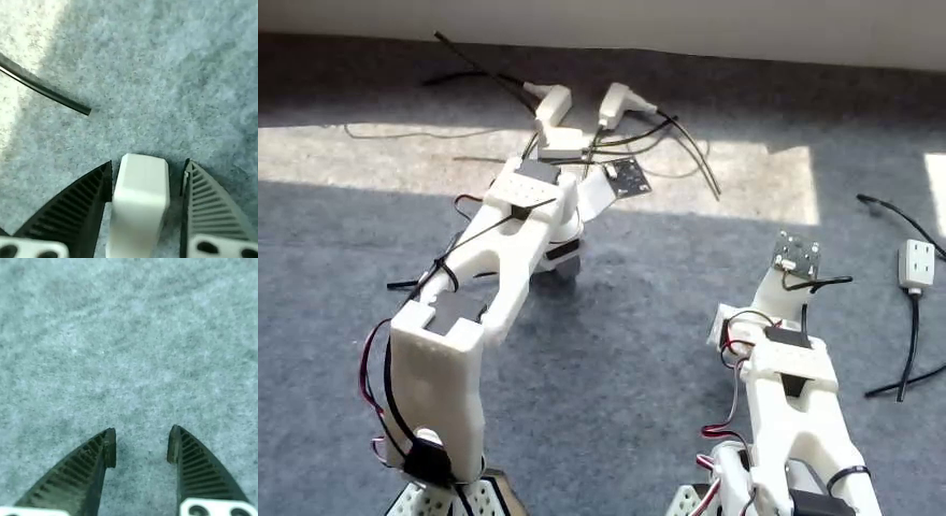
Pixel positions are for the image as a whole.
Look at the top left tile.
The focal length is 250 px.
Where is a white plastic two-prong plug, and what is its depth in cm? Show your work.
Location: (138, 213)
Endpoints: (111, 208), (163, 215)
Apparent span = sqrt((163 - 111)^2 + (215 - 208)^2) = 52 px
Actual span: about 2.3 cm
Depth = focal length * actual span / apparent span = 250 * 2.3 / 52 = 11.1 cm
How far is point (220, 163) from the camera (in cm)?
12.9
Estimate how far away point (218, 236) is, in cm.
8.2
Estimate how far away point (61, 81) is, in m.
0.12
